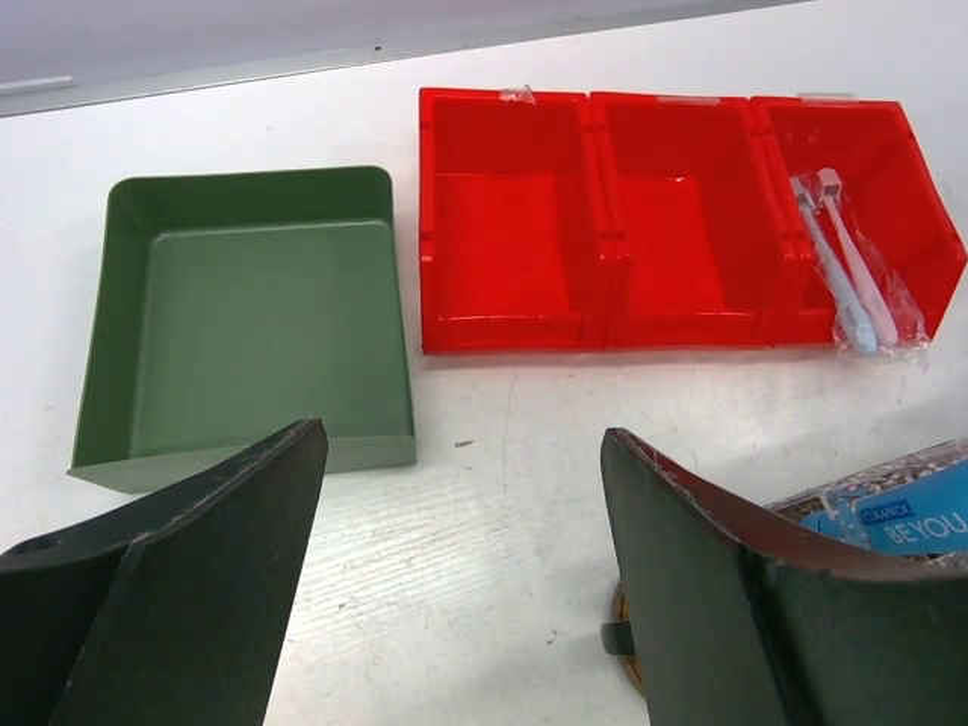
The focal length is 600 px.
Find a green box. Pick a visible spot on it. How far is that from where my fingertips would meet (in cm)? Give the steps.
Where the fingertips would meet: at (460, 438), depth ~ 14.9 cm
Green box: at (247, 318), depth ~ 41.6 cm
Ahead = object depth - fingertip depth = 41.6 - 14.9 = 26.7 cm
Right of the fingertips ~ -15.9 cm
Down from the fingertips ~ -5.3 cm
Distance = sqrt(ahead**2 + right**2 + down**2) = sqrt(26.7**2 + (-15.9)**2 + (-5.3)**2) = 31.5 cm
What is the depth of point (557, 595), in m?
0.364
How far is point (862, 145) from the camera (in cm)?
45.9
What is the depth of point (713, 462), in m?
0.404
